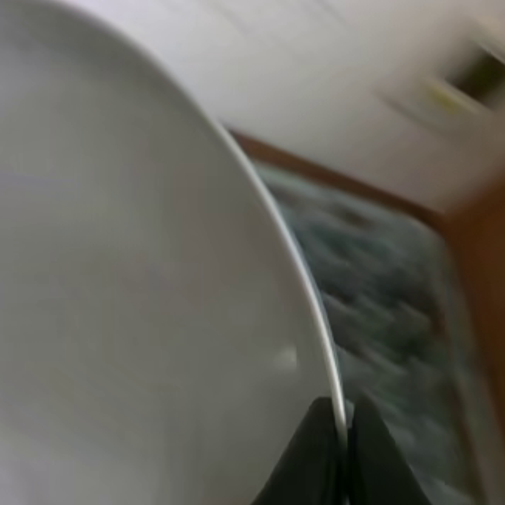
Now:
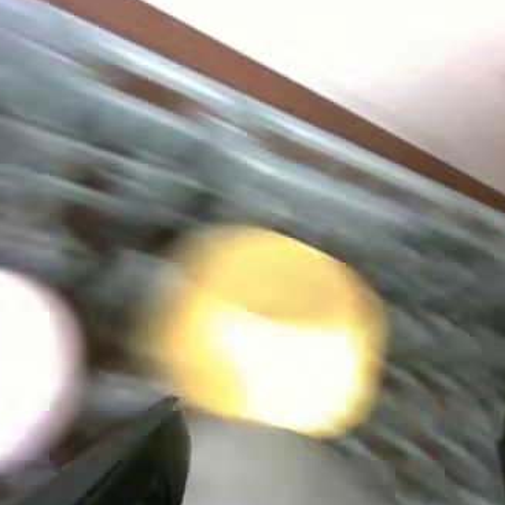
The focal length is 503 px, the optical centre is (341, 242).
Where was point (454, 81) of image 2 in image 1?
[323, 98]
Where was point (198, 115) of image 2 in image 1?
hidden
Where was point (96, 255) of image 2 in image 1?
out of view
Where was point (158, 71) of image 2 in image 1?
hidden
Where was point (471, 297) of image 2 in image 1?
[349, 278]
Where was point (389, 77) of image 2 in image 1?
[267, 99]
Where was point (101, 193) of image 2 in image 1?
out of view
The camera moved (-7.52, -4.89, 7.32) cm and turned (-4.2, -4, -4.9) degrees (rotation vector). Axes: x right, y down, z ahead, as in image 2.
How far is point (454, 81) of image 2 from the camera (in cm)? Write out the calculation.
In image 1: (323, 98)
Lens distortion: small
Without the rotation = (323, 98) rotated by (4.2, 4, 4.9) degrees = (372, 58)
Disparity in x = 372 − 454 = -82 px
Pixels from centre = 372 − 341 = 31 px
Depth = (focal length × move right − pixels from centre × move ahead) ÷ disparity = (503 × (-7.52) − 31 × 7.32) ÷ (-82) = (-3782.56 − 226.92) ÷ (-82) = -4009.48 ÷ (-82) = 48.9 cm
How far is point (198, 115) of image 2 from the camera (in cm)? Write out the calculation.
In image 1: hidden, so can't triangulate
Estimated depth ≈ 30.9 cm
